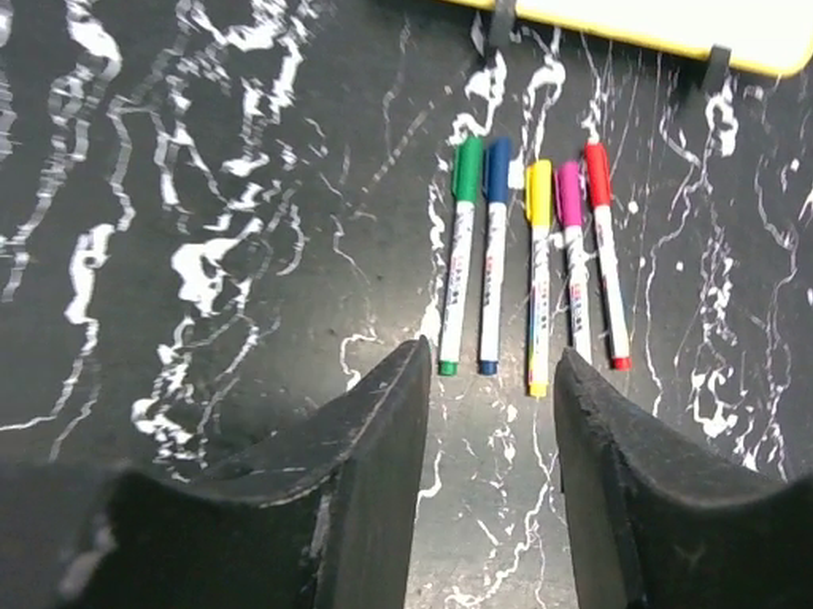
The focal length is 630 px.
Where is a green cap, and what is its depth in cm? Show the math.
Location: (470, 149)
Edges: (462, 201), (472, 137)
Apparent size = sqrt((472 - 462)**2 + (201 - 137)**2) = 65 px
Real size ~ 4.0 cm
Depth = focal length * real size / apparent size = 630 * 4.0 / 65 = 38.8 cm
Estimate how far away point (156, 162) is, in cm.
33.2
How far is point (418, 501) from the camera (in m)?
0.337
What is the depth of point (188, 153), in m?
0.337
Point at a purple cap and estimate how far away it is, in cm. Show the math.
Location: (566, 180)
Edges: (569, 162), (569, 225)
Apparent size = 225 - 162 = 63 px
Real size ~ 4.0 cm
Depth = focal length * real size / apparent size = 630 * 4.0 / 63 = 40.0 cm
